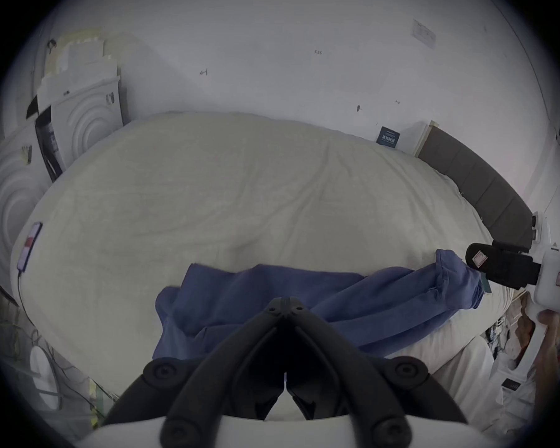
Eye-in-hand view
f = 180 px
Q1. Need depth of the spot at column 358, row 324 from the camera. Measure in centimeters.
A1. 19.8 cm.

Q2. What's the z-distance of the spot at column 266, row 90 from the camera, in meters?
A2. 0.851 m.

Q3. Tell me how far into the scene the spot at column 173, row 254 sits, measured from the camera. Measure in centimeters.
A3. 24.2 cm.

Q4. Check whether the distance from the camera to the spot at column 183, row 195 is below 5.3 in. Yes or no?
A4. No.

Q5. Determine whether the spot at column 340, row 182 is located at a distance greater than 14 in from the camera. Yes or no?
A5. Yes.

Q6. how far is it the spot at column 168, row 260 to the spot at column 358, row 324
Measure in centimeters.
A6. 28.9 cm.

